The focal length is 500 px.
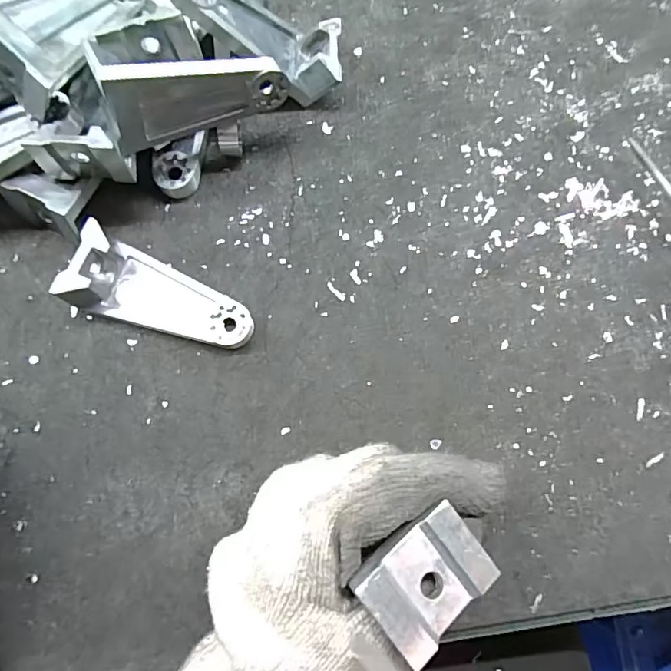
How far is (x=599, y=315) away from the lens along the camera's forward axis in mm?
283

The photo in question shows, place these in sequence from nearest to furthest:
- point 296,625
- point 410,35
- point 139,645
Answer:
point 296,625, point 139,645, point 410,35

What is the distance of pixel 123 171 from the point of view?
10.25 inches

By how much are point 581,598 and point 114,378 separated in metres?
0.268

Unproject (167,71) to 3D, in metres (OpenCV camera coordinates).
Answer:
(-0.081, -0.128, 0.240)

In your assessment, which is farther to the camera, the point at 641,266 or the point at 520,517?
the point at 641,266

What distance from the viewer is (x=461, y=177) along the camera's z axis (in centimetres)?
30.0

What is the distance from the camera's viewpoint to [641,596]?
9.80 inches

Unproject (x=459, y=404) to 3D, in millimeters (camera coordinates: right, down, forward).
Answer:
(68, 38, 270)

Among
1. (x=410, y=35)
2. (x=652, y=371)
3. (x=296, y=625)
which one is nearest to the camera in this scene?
(x=296, y=625)

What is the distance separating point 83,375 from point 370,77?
0.249 meters

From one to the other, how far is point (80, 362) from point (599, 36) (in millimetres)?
381

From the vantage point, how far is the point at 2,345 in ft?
0.895

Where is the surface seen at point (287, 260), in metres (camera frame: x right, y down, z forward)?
(-0.028, -0.043, 0.286)

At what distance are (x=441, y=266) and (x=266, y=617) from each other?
19.9 cm

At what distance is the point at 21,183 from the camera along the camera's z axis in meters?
0.260

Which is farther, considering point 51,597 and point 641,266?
point 641,266

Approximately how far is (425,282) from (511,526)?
13.8 centimetres

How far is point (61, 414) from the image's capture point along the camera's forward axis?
0.263m

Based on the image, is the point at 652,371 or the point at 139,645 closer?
the point at 139,645

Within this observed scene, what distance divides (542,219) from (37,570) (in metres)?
0.333

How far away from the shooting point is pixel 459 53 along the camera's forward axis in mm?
320

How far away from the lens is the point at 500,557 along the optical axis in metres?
0.254
